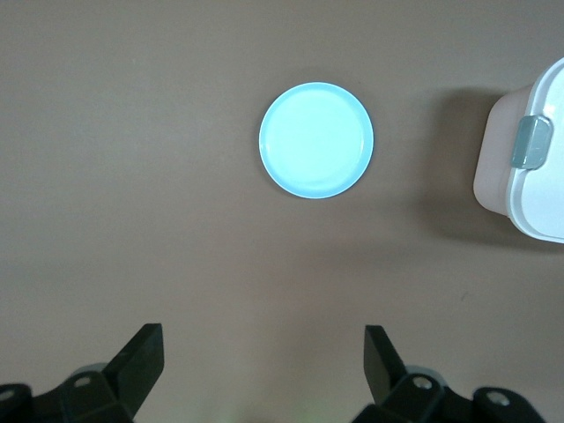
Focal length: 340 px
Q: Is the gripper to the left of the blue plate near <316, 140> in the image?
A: yes
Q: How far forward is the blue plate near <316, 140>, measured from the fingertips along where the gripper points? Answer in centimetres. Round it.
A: Moving straight along its axis, the tool tip reaches the level of the blue plate near <316, 140> after 42 cm.
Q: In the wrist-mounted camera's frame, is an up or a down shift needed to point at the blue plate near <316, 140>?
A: For the fingers to point right at the blue plate near <316, 140>, the wrist-cam view says move up.
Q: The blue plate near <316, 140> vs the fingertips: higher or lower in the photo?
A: The blue plate near <316, 140> is higher in the photo.
